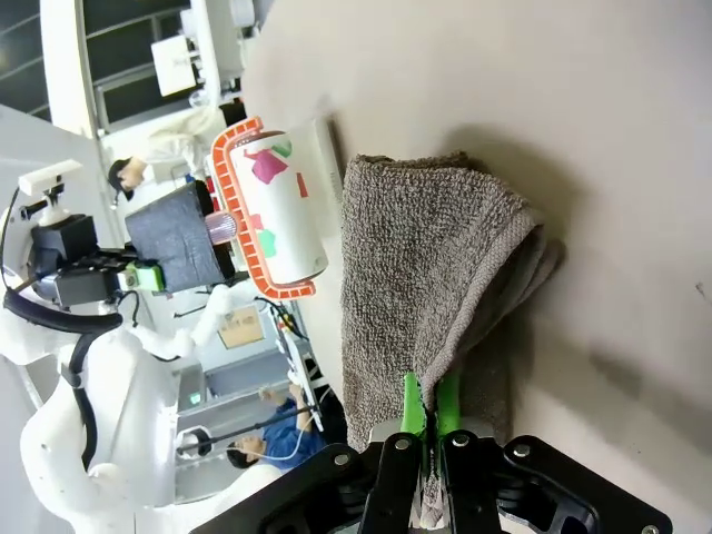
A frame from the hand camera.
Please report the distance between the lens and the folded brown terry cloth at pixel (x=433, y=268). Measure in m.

0.12

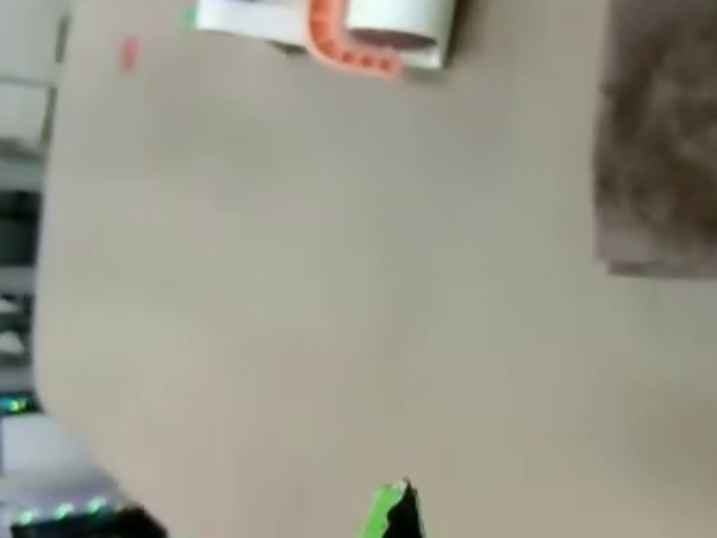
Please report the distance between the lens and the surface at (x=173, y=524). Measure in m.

0.55

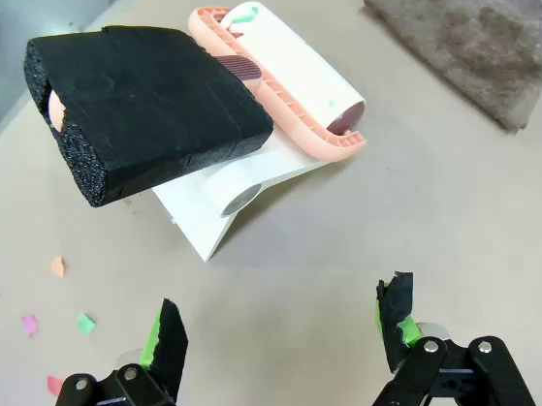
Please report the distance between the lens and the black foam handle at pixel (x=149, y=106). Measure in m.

0.12

